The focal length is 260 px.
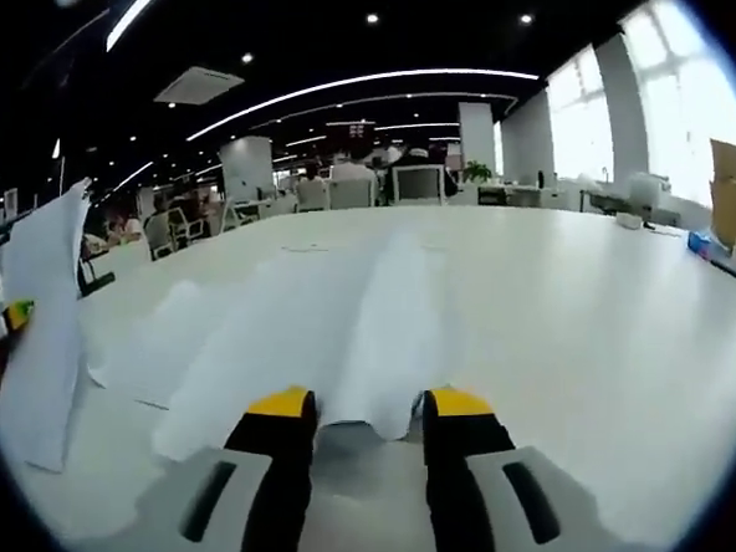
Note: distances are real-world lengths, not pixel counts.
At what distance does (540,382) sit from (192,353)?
25.9cm

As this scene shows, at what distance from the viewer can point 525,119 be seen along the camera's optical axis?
3.86 meters

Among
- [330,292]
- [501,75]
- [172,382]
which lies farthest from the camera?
[501,75]

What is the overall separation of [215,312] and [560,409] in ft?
1.02

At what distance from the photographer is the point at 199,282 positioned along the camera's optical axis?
13.74 inches

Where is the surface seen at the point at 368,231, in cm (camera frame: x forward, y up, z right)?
(57.3, 9.7, 0.1)

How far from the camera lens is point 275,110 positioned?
4.30 metres

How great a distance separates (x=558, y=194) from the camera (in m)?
2.40

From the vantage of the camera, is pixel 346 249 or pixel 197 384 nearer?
pixel 197 384

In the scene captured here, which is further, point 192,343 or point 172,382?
point 192,343

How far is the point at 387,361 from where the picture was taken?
0.17m

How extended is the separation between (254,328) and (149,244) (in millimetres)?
2865

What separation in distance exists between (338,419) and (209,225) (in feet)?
15.21

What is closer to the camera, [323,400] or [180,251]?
[323,400]

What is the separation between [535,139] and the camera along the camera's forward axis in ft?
11.99

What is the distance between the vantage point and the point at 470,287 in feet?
0.85

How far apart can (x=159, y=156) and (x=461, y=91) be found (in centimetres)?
659.3

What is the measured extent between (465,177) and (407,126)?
2794 millimetres

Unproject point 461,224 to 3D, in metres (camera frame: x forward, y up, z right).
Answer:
(0.585, 0.122, 0.222)

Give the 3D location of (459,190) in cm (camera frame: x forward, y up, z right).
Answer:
(280.0, 98.7, 105.8)

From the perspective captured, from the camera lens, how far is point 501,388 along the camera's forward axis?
0.424ft

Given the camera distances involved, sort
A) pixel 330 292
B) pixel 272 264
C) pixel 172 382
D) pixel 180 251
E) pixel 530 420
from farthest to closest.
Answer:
pixel 180 251, pixel 272 264, pixel 330 292, pixel 172 382, pixel 530 420

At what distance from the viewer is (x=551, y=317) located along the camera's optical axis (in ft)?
0.61
